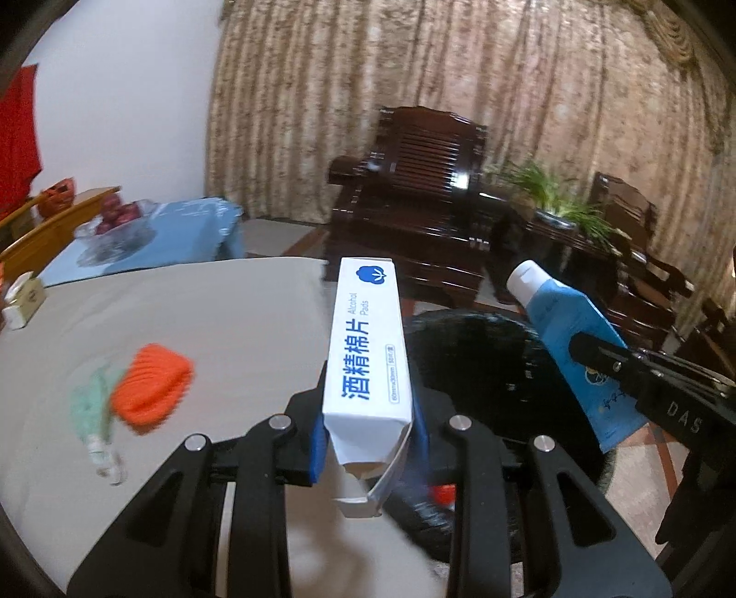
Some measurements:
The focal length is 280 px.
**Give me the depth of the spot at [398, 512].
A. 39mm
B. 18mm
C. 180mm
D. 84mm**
C. 180mm

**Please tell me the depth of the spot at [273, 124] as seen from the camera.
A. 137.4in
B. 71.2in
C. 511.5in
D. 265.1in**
B. 71.2in

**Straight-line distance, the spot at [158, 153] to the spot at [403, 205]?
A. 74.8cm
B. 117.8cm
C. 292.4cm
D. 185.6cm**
D. 185.6cm

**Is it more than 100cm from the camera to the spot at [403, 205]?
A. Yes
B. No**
A. Yes

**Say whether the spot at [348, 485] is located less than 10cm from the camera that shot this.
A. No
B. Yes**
A. No

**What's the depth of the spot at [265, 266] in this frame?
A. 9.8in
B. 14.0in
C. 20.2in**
C. 20.2in

